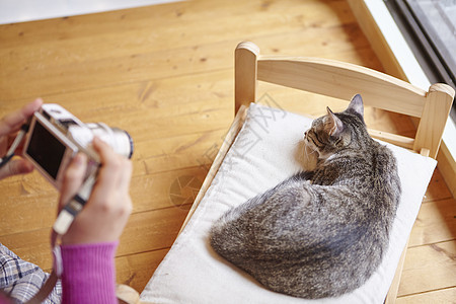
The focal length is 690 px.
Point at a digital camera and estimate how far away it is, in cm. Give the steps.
Location: (68, 142)
Edge pixels: (25, 142), (132, 142)
Span in the image = 132 − 25 = 107 px
Physical span ≈ 13.1 cm
Depth = focal length × physical span ÷ span in the image = 690 × 13.1 ÷ 107 = 84.5 cm
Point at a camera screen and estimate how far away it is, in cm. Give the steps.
Location: (46, 150)
Edge pixels: (36, 121), (56, 177)
Span in the image = √((56 − 36)² + (177 − 121)²) = 59 px
Physical span ≈ 7.4 cm
Depth = focal length × physical span ÷ span in the image = 690 × 7.4 ÷ 59 = 86.5 cm
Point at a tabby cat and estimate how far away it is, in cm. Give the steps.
Location: (319, 215)
Edge pixels: (258, 280), (382, 146)
Span in the image = √((382 − 258)² + (280 − 146)²) = 183 px
Physical span ≈ 29.6 cm
Depth = focal length × physical span ÷ span in the image = 690 × 29.6 ÷ 183 = 111.6 cm
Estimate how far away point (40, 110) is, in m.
0.879
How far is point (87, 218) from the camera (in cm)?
78.3
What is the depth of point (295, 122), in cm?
133.7
